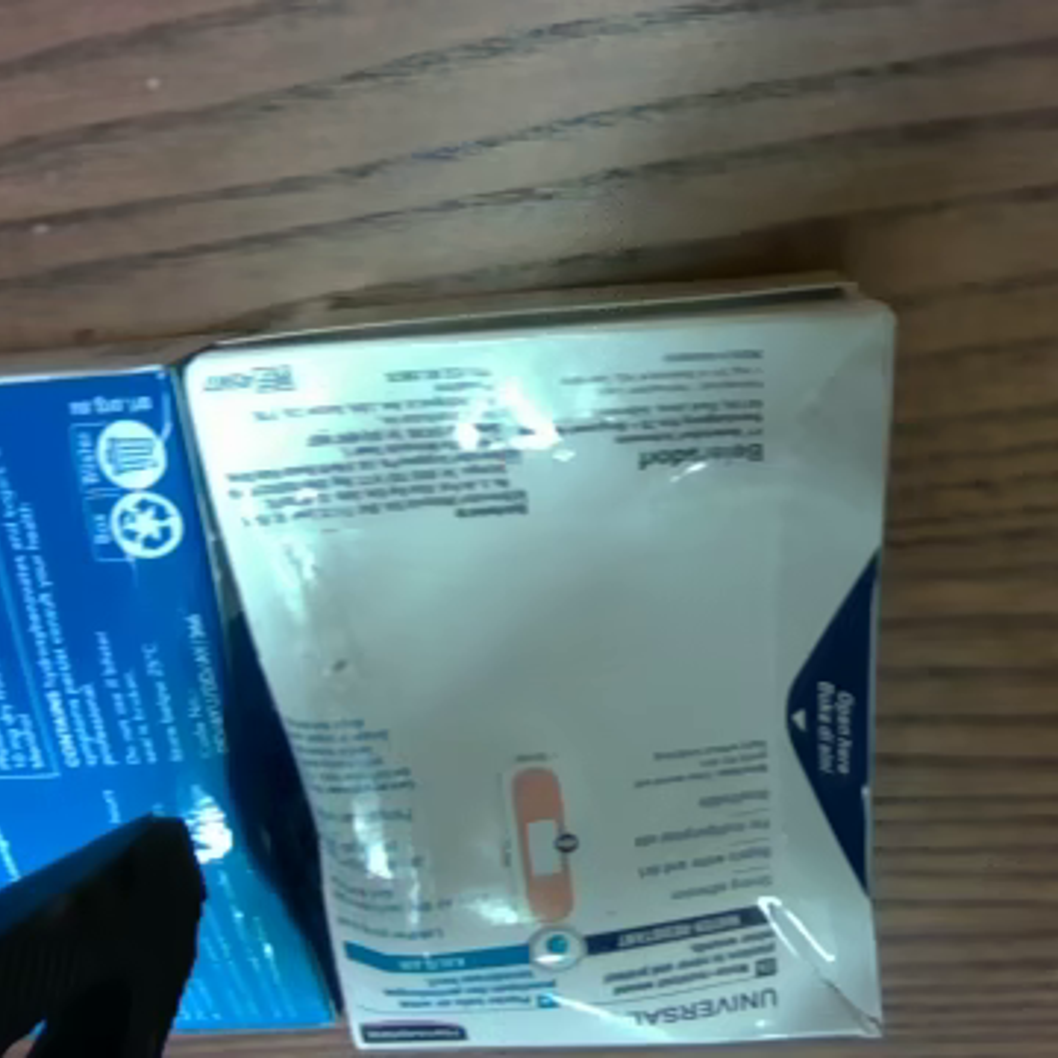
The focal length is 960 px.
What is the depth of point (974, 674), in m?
0.159
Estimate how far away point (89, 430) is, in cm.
12.2
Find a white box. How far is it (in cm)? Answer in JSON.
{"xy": [545, 495], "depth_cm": 11.4}
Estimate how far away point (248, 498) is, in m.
0.113
